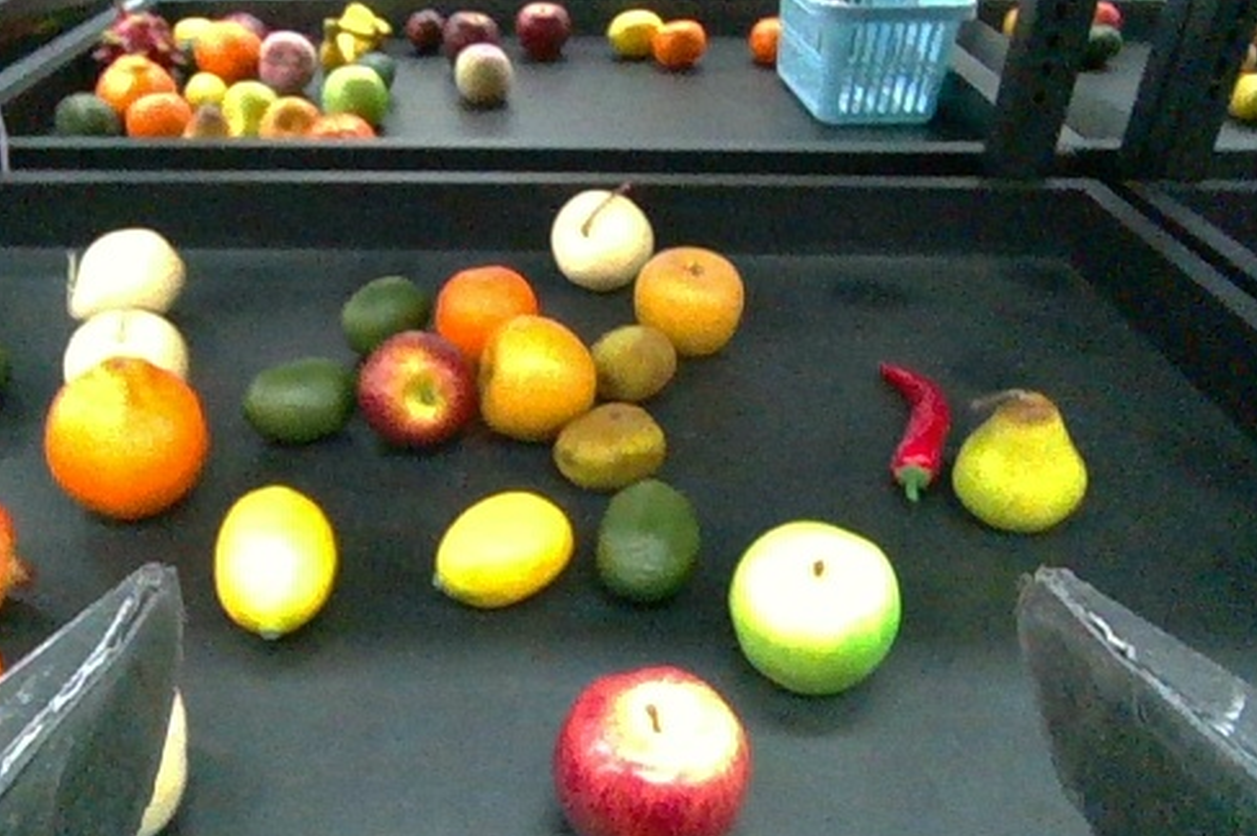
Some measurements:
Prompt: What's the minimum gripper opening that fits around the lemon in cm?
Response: The lemon is approximately 7.1 cm in width.

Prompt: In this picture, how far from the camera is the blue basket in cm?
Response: The z-distance from the camera to the blue basket is 140.1 cm.

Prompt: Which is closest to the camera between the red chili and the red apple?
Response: Looking at the red chili and the red apple, what sits nearer the lens is the red apple.

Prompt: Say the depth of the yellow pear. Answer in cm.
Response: From the lens, the yellow pear is about 64.9 cm away.

